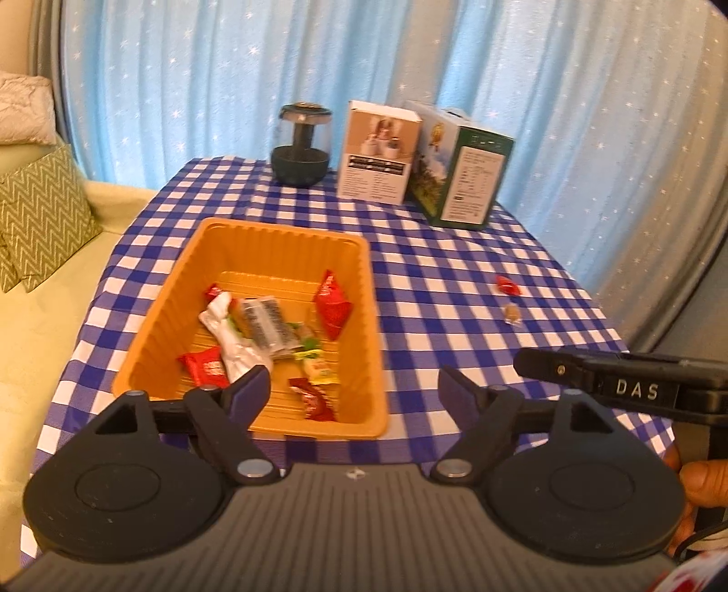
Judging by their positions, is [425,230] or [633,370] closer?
[633,370]

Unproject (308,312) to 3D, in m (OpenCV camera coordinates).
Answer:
(-0.055, 0.029, 0.400)

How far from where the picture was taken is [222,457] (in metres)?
0.061

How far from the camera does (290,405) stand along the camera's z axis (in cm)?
29.9

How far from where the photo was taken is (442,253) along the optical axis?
1.818ft

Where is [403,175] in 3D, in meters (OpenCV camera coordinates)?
(0.096, -0.220, 0.638)

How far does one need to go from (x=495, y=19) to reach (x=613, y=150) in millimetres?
506

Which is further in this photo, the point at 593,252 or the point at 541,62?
the point at 593,252

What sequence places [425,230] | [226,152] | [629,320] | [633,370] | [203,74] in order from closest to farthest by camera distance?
[633,370] → [425,230] → [203,74] → [226,152] → [629,320]

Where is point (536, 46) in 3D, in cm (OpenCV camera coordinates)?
(45.5, -60.4, 59.6)

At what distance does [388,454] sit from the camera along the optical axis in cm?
27.8

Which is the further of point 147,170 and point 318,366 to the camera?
point 147,170

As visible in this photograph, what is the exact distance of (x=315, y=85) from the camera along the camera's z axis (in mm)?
785

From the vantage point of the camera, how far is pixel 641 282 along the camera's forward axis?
0.957 metres

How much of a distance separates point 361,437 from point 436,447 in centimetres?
10.5

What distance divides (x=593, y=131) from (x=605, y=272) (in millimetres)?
573

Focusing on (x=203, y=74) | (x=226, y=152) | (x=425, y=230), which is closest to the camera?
(x=425, y=230)

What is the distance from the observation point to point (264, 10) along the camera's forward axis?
0.656 meters

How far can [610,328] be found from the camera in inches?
18.94

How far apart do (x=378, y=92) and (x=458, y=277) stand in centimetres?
61.7

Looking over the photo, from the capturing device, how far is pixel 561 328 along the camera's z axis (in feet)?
1.507

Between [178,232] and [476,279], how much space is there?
0.474 meters

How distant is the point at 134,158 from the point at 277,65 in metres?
0.649
